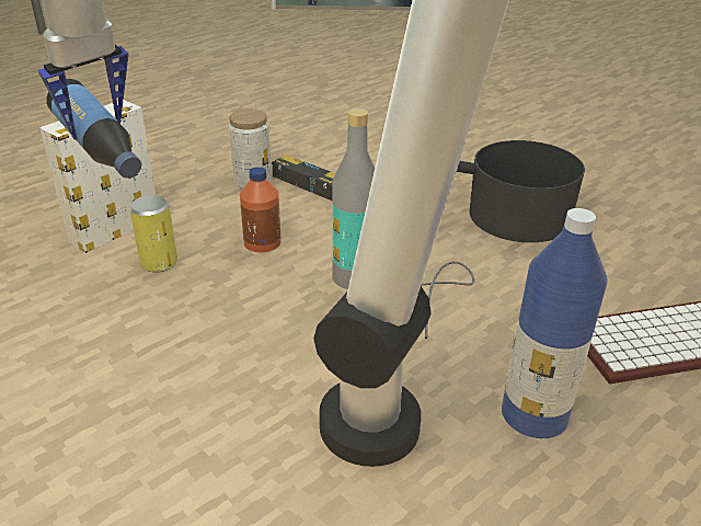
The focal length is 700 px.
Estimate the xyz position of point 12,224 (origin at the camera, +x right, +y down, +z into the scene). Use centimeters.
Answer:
(-65.9, -7.6, 133.2)

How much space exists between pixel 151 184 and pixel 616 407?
0.887 meters

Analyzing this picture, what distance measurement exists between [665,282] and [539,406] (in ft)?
1.516

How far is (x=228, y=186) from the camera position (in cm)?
146.5

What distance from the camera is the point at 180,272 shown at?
120.8 cm

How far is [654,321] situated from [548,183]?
41.7 cm

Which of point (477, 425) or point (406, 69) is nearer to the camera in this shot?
point (406, 69)

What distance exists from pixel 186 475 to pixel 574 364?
0.492 metres

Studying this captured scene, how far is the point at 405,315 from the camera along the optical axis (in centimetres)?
77.4

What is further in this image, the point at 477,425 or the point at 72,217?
the point at 72,217

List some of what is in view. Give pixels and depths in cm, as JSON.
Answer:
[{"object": "can", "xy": [153, 232], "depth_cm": 115.7}, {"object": "bottle", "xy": [351, 197], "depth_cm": 107.3}, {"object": "box", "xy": [96, 185], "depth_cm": 121.5}]

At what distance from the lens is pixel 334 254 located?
3.798ft

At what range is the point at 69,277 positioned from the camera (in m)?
1.189

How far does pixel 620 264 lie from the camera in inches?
49.07

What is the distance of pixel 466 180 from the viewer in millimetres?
1501

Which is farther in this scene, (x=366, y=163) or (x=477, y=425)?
(x=366, y=163)

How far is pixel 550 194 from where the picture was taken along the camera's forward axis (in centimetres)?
124.2

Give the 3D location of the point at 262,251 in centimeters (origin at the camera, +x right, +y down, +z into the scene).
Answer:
(-16.1, -2.1, 126.1)
